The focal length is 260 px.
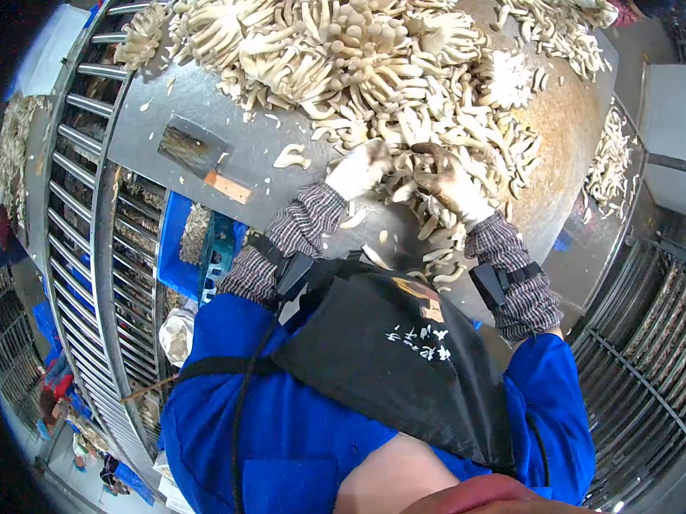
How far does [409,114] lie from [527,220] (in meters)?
0.418

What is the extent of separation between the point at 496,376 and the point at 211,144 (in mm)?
646

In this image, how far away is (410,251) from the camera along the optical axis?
1.938ft

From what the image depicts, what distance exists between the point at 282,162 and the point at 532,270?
0.492 meters

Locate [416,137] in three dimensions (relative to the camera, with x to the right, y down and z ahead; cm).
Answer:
(13.3, -22.6, 44.7)

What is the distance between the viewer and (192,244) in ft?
4.309

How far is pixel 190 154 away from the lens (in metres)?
0.493

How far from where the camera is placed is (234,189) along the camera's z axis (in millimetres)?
510

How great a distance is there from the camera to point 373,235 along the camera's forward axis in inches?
22.64

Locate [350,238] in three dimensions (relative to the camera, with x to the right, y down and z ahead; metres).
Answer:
(0.017, -0.040, 0.578)

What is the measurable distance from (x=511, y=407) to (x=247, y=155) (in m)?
0.617

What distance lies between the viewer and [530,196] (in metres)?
0.535

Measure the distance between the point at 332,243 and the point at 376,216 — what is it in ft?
0.373

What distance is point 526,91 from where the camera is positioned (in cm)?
35.5

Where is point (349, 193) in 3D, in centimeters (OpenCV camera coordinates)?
(0.9, -9.7, 39.7)

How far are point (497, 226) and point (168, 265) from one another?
57.80 inches

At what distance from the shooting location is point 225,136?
49.5cm

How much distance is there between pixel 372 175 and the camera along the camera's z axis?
391 millimetres
